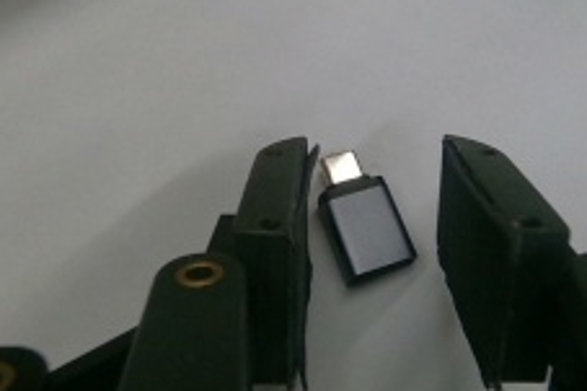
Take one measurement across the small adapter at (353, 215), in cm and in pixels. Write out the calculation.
Physical size ≈ 1.4 cm
Opposite edges: (326, 226), (391, 201)
Apparent size = √((391 − 326)² + (226 − 201)²) = 70 px
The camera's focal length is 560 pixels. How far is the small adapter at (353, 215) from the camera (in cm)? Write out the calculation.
Depth = focal length × physical size / apparent size = 560 × 1.4 / 70 = 11.2 cm
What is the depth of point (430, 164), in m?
0.12
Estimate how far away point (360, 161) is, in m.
0.12
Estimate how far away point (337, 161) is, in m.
0.12
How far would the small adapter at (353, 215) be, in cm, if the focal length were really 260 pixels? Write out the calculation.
Depth = focal length × physical size / apparent size = 260 × 1.4 / 70 = 5.2 cm
